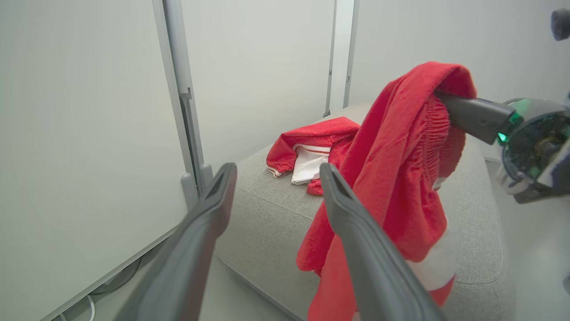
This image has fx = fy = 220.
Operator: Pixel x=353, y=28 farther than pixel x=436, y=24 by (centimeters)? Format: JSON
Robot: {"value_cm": 26.7}
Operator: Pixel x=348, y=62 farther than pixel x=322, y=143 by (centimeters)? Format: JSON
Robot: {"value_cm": 93.9}
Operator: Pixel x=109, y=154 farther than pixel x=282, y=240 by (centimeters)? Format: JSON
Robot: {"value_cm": 11.9}
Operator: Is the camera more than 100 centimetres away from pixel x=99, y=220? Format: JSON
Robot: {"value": false}
